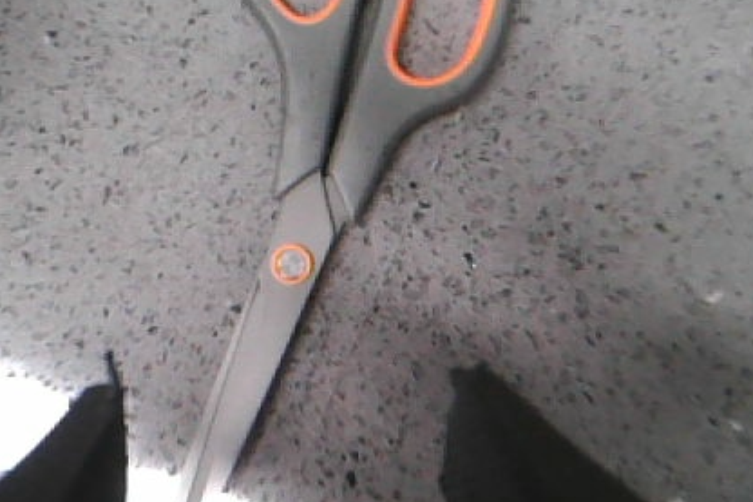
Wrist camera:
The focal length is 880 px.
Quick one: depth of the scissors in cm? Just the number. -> 22.9
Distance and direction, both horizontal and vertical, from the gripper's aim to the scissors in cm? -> 1.6 right, 1.2 up
